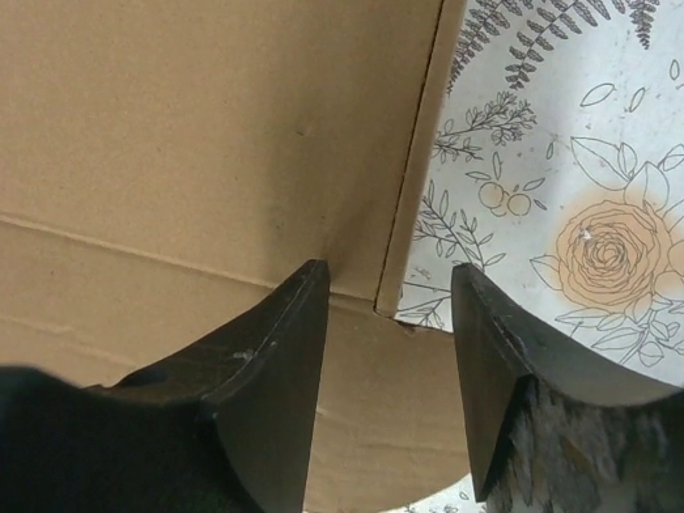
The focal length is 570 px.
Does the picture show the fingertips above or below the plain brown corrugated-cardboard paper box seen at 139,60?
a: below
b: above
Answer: a
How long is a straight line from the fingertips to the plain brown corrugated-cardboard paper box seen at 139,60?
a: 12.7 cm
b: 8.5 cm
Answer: b
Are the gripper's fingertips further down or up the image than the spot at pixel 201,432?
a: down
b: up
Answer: b
